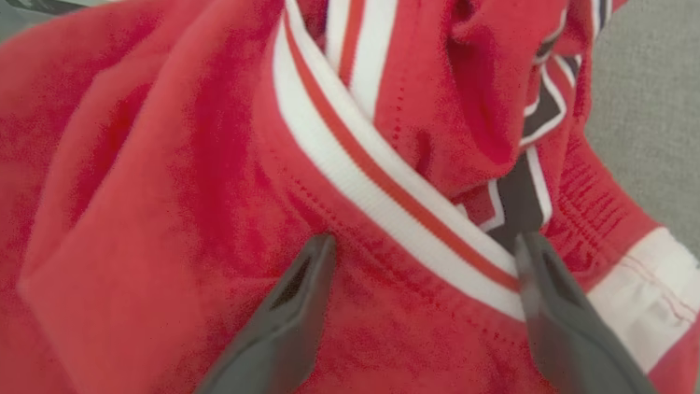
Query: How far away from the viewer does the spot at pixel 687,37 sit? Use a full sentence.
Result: The camera is separated from the spot at pixel 687,37 by 199 mm.
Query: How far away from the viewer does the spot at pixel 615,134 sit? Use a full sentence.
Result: The camera is separated from the spot at pixel 615,134 by 174 mm.
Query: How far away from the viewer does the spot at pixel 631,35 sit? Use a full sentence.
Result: The camera is separated from the spot at pixel 631,35 by 203 mm.
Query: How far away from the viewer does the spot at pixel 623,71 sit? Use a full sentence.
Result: The camera is separated from the spot at pixel 623,71 by 192 mm.
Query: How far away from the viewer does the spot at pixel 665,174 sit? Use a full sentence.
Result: The camera is separated from the spot at pixel 665,174 by 162 mm.
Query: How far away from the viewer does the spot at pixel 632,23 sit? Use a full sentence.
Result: The camera is separated from the spot at pixel 632,23 by 207 mm.
